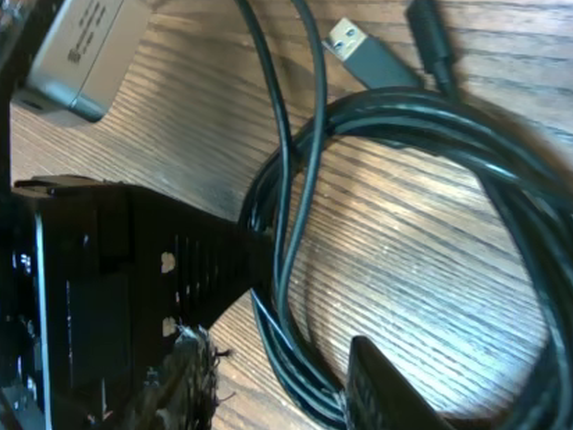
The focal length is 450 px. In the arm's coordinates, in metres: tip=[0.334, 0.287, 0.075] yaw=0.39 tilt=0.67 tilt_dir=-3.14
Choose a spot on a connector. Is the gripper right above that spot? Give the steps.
Connector: pixel (372, 63)
Going straight down, the gripper lands at: (423, 254)
Offset right in the image ≈ -0.021 m
Offset up in the image ≈ 0.066 m
Image right, in the arm's axes = (cos(yaw), sin(yaw)) = (cos(0.39), sin(0.39)) = (0.925, 0.380)
Image up, in the arm's axes = (-sin(yaw), cos(yaw)) = (-0.380, 0.925)
Move = offset right * image right + offset up * image up = -0.021 * (0.925, 0.380) + 0.066 * (-0.380, 0.925) = (-0.045, 0.053) m
Target = tip + move = (0.334, 0.287) + (-0.045, 0.053) = (0.289, 0.340) m
Distance to move = sqrt((-0.045)^2 + 0.053^2) = 0.070 m
Lined up (within 0.02 m)? 0.070 >= 0.02, so no
